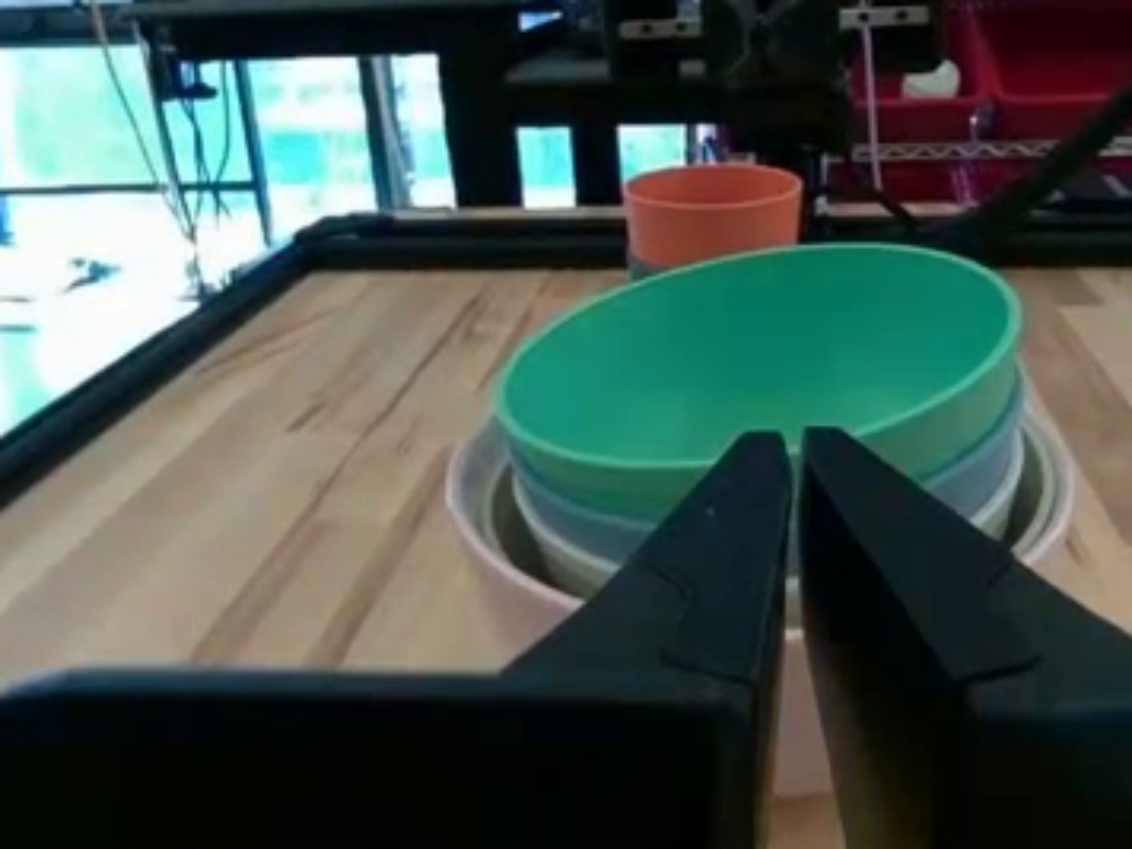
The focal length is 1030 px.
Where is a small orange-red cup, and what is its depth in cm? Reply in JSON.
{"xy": [745, 208], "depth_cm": 42.1}
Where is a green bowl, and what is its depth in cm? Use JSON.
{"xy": [850, 335], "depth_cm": 35.2}
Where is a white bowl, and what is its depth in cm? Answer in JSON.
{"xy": [532, 605], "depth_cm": 24.8}
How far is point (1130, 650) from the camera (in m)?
0.06
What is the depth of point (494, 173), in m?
1.10
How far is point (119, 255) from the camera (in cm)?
366.9
